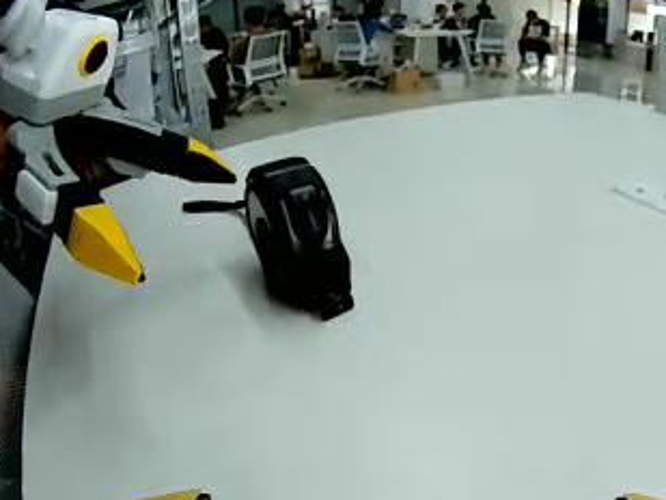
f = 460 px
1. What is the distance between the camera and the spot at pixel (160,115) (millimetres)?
1309 mm
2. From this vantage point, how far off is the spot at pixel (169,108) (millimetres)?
1357 mm
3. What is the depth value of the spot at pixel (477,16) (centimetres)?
496.4 cm
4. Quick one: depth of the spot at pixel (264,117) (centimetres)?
422.9 cm
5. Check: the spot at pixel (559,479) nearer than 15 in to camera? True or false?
true
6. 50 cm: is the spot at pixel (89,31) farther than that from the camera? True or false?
false
